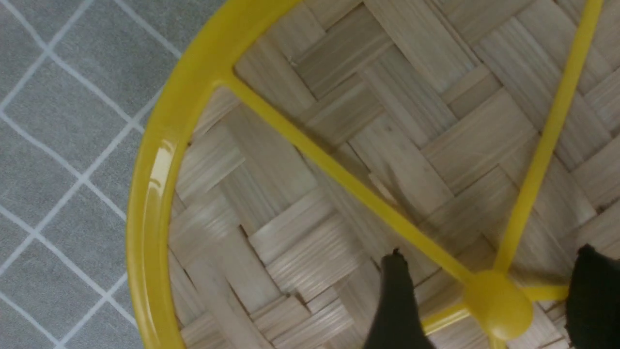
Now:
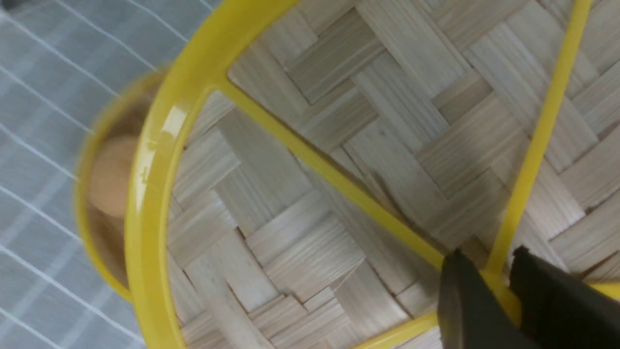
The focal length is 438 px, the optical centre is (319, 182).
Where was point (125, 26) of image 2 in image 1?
out of view
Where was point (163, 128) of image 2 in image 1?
moved
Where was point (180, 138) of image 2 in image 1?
moved
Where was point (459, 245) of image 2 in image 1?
moved
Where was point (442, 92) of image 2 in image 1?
moved
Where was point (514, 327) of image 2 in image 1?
on the gripper
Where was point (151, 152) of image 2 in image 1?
moved
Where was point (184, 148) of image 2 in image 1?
moved
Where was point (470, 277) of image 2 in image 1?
on the gripper
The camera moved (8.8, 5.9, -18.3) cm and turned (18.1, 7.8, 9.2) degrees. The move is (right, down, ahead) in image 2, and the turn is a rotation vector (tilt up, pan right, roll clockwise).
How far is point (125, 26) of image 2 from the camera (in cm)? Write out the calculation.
In image 1: out of view, so can't triangulate
Depth ≈ 42.5 cm
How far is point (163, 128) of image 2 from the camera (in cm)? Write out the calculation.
In image 1: it moved, so can't triangulate
Depth ≈ 14.8 cm
